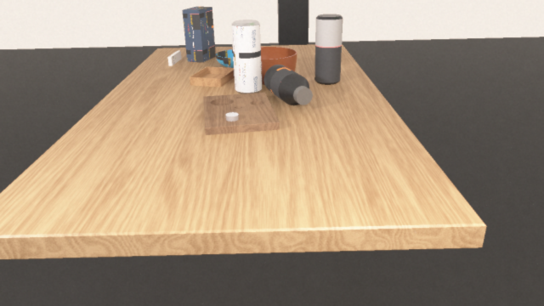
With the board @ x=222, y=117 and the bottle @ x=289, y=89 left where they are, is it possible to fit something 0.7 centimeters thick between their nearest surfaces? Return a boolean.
true

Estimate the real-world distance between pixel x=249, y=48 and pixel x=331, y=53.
17.0 centimeters

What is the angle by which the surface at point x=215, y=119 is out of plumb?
90°

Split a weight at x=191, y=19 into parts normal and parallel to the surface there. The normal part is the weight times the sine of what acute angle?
0°

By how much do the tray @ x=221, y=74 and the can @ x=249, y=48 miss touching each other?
4.1 centimeters

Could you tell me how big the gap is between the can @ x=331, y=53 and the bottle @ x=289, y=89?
7.2 centimeters

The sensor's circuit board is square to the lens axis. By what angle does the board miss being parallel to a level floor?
65°

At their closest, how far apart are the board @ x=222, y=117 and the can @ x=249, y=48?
3.0 centimeters

